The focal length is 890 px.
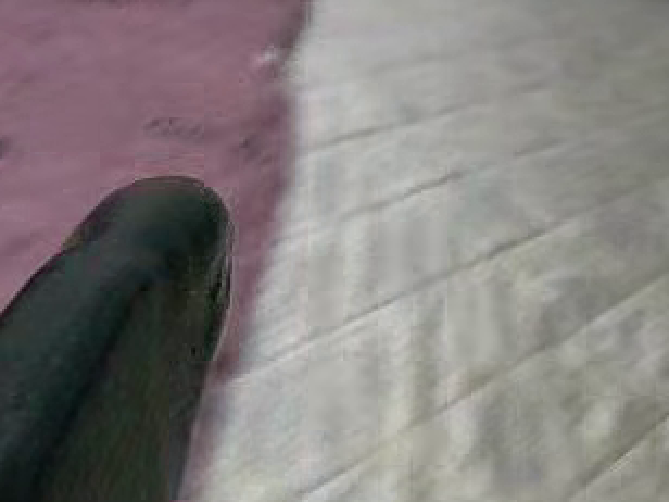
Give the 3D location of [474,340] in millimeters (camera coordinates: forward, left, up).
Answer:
(643, -103, -65)

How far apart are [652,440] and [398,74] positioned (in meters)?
0.497

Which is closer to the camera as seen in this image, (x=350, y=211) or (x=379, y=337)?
(x=379, y=337)

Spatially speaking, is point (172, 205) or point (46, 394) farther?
point (172, 205)

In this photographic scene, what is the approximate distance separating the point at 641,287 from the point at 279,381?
33.3cm

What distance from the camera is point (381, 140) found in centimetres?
83.5

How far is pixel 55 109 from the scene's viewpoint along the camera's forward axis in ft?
2.439

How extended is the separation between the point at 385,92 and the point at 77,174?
34.9 cm

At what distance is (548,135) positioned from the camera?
908 mm

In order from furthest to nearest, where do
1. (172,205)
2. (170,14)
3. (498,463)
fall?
(170,14)
(498,463)
(172,205)

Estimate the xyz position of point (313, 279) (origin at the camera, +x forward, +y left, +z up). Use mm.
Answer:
(664, 14, -20)

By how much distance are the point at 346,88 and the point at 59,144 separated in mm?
306

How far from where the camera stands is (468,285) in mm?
692

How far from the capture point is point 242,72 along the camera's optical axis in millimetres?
827

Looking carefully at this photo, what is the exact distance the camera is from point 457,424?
0.580 meters

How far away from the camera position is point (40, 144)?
2.310 feet

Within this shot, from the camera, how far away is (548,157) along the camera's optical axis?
87.0 cm

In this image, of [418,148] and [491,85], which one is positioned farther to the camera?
[491,85]

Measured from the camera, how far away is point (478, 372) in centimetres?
61.8

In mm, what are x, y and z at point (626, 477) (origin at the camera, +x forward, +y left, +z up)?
(568, -190, -147)

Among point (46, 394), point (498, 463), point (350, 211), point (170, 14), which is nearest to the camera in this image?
point (46, 394)

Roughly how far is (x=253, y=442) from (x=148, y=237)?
473 millimetres

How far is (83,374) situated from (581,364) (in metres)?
0.615
